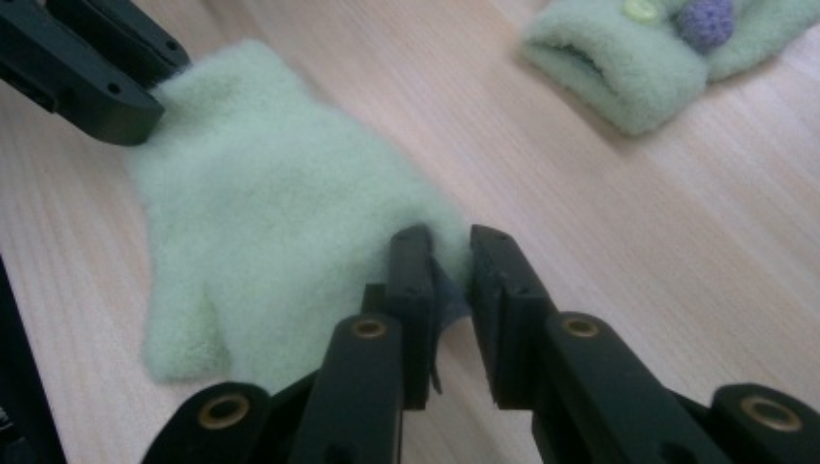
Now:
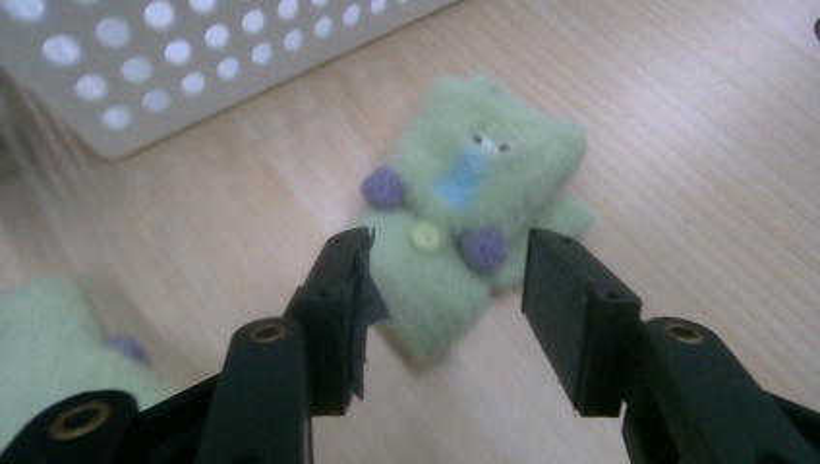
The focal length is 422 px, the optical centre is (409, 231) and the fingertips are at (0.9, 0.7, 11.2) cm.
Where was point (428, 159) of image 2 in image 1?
out of view
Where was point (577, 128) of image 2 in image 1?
out of view
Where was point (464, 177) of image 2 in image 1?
out of view
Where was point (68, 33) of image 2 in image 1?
out of view
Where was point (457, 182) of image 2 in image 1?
out of view
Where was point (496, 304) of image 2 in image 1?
[708, 96]
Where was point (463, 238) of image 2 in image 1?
[680, 14]
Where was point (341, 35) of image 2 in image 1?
out of view
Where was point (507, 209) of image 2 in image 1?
out of view
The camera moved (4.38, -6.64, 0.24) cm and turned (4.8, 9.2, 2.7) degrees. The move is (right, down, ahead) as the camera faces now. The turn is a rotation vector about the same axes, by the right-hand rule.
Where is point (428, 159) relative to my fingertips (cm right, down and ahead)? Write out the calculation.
In image 1: out of view, so can't triangulate
Depth by eye ≈ 16.2 cm
Right of the camera = (x − centre x) × depth / focal length = (428 − 409) × 16.2 / 422 = 0.7 cm
Down from the camera = (y − centre y) × depth / focal length = (159 − 231) × 16.2 / 422 = -2.8 cm
From the fingertips = (right, down, depth) − fingertips = (0.7, -2.8, 16.2) − (0.9, 0.7, 11.2) = (-0.2, -3.5, 5.0) cm
Between the fingers? no
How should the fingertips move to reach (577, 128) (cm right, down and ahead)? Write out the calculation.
In image 1: out of view, so can't triangulate
Depth by eye ≈ 18.7 cm
Right of the camera = (x − centre x) × depth / focal length = (577 − 409) × 18.7 / 422 = 7.4 cm
Down from the camera = (y − centre y) × depth / focal length = (128 − 231) × 18.7 / 422 = -4.6 cm
From the fingertips = (right, down, depth) − fingertips = (7.4, -4.6, 18.7) − (0.9, 0.7, 11.2) = (6.5, -5.3, 7.5) cm
Between the fingers? no
